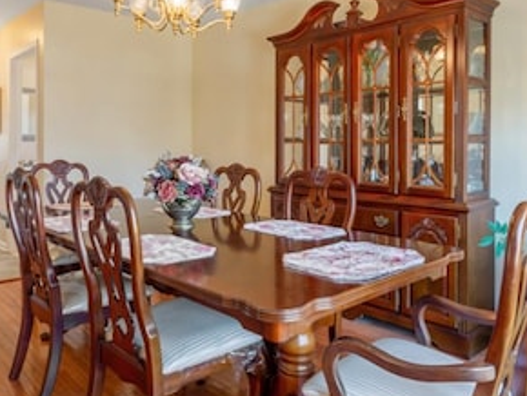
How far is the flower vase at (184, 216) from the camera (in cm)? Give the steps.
Opposite edges: (161, 205), (201, 205)
Physical span ~ 18.3 cm
Apparent span = 201 - 161 = 40 px
Focal length ~ 490 px
Depth = focal length * physical span / apparent span = 490 * 18.3 / 40 = 224.2 cm
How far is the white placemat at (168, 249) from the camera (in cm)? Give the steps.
Opposite edges: (121, 249), (216, 249)
Physical span ~ 35.5 cm
Apparent span = 216 - 121 = 95 px
Depth = focal length * physical span / apparent span = 490 * 35.5 / 95 = 183.1 cm
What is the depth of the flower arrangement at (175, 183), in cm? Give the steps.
Opposite edges: (143, 180), (216, 180)
Physical span ~ 33.1 cm
Apparent span = 216 - 143 = 73 px
Depth = focal length * physical span / apparent span = 490 * 33.1 / 73 = 222.2 cm
